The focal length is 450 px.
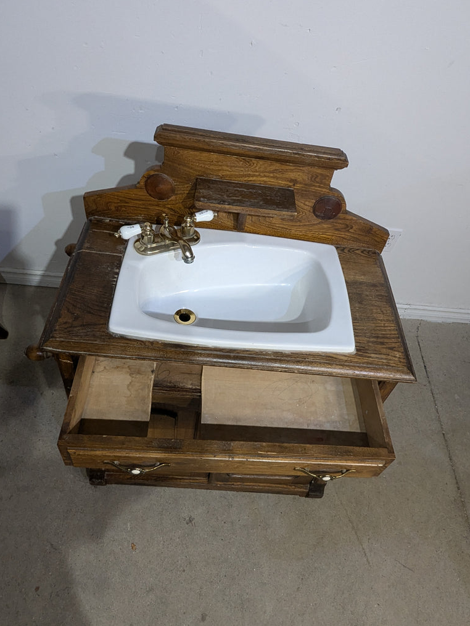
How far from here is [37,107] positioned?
106 cm

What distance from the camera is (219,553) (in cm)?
121

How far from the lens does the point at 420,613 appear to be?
117 centimetres

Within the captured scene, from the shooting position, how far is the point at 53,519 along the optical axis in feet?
3.96

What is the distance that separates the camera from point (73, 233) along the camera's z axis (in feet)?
4.61

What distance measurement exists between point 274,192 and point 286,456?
1.83 feet

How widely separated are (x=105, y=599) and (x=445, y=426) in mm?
1170

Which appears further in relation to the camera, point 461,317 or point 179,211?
point 461,317

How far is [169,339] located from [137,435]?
0.33 meters

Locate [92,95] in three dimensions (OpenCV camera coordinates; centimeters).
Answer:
(-33, -50, 103)

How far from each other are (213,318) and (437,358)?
43.2 inches

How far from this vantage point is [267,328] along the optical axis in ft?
3.34

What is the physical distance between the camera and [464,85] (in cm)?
101

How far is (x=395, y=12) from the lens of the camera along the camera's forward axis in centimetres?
88

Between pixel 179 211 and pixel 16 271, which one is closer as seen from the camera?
pixel 179 211

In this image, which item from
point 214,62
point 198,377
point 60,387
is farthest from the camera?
point 60,387

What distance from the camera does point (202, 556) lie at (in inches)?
47.2

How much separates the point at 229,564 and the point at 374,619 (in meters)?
0.40

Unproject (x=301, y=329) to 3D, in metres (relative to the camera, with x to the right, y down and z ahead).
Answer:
(0.15, 0.04, 1.00)

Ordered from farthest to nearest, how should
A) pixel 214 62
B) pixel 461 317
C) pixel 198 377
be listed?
pixel 461 317 > pixel 198 377 > pixel 214 62

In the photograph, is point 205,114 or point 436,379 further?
point 436,379

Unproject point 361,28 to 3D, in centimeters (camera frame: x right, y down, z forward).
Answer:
(26, -58, 90)

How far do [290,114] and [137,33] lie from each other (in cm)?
37
